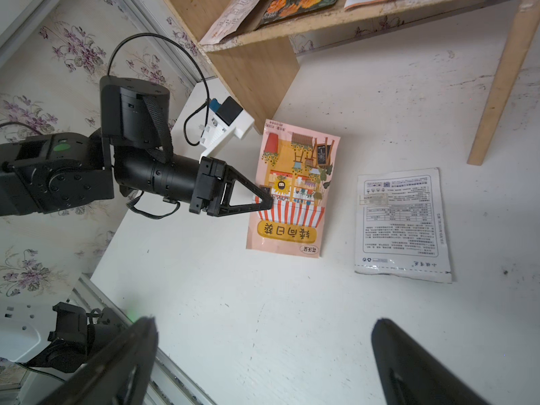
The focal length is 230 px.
please estimate depth for the point at [380, 370]
9.5 centimetres
If you stretched a string from the point at [426, 110] straight to the point at [380, 370], how long would it be?
39.8 centimetres
Quick check: how far is the point at [173, 80] from the point at [122, 249]?
58.2 centimetres
So how far away from us is the point at [173, 80] in this picture?
81.7 centimetres
Find out if the point at [92, 339] is farther than 20 centimetres from the camera
yes
Report the depth value at the point at [267, 303].
35.8 centimetres
Please determine whether the point at [426, 110] is closer to the camera than the point at [122, 249].
yes
